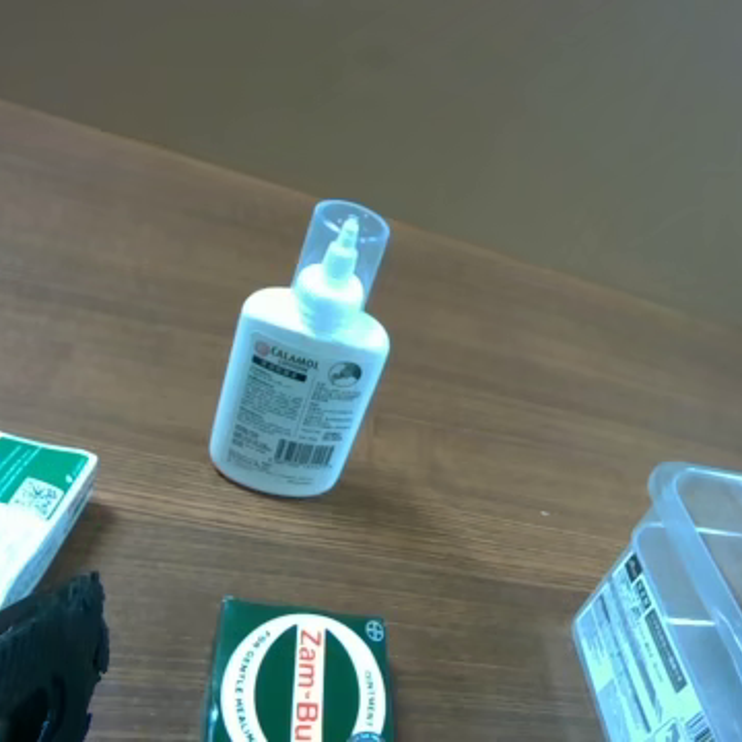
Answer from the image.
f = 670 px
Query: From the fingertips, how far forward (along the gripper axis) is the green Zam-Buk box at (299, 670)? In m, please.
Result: 0.086 metres.
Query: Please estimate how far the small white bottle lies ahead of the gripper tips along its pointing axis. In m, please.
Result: 0.170 metres.
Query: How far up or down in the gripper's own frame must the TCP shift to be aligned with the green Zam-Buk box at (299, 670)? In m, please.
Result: Down: 0.116 metres.
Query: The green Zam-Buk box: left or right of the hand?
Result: Left.
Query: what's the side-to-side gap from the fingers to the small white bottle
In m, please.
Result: Left: 0.048 metres.
